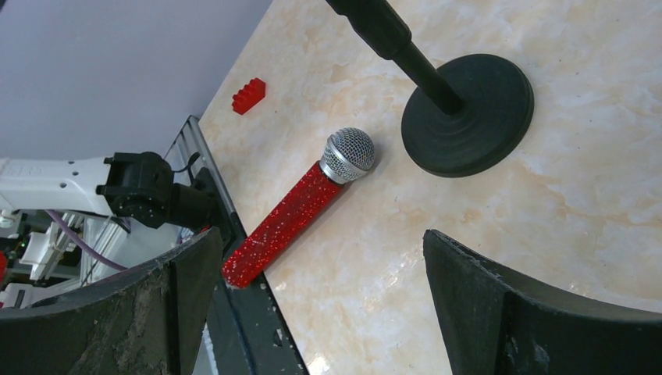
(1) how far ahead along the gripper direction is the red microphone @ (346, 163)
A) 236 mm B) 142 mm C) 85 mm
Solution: B) 142 mm
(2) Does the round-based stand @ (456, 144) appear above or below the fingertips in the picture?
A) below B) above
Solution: B) above
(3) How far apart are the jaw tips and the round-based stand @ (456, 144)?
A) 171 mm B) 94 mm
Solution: A) 171 mm
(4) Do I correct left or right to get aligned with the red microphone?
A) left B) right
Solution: B) right
